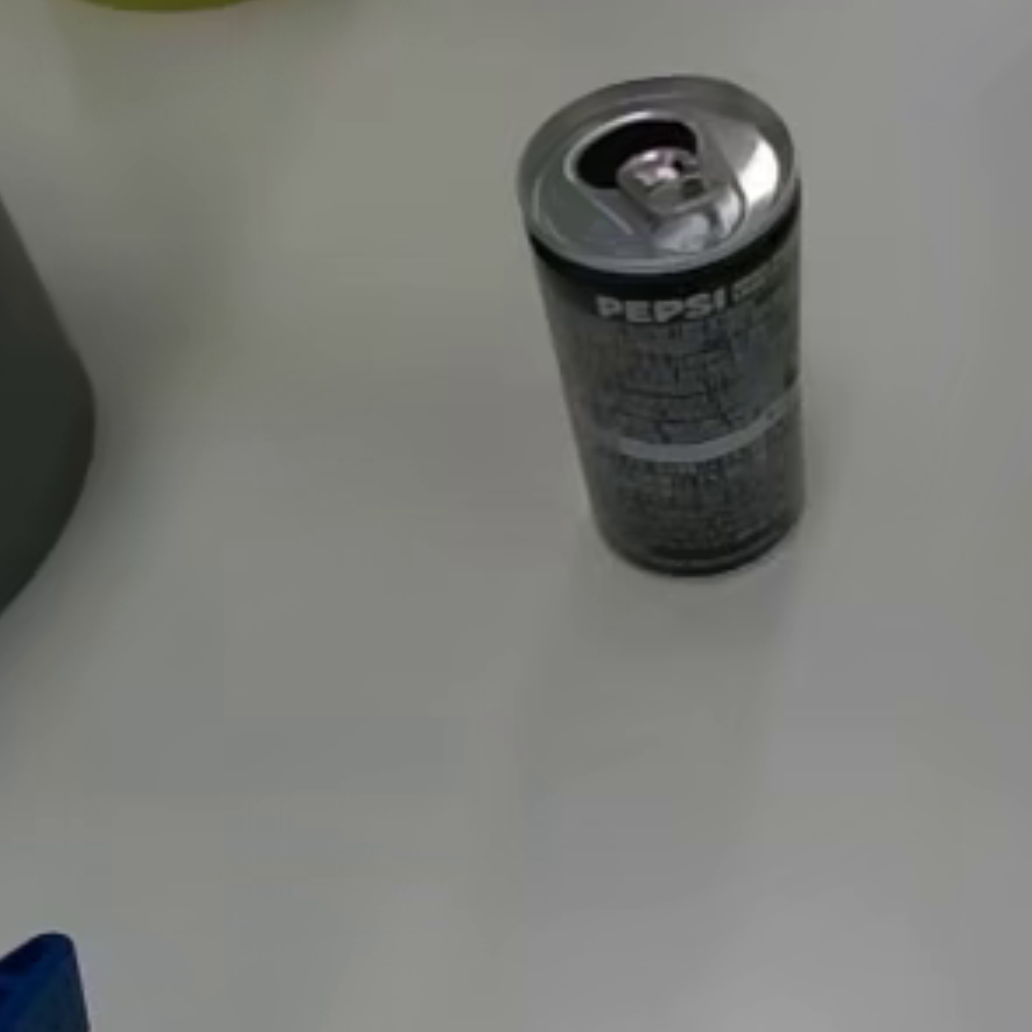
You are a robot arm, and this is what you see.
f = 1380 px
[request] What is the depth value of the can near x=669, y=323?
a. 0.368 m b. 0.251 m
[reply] b
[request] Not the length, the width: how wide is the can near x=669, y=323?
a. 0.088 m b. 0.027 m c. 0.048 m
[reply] c
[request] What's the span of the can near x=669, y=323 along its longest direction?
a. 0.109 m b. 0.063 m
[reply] a
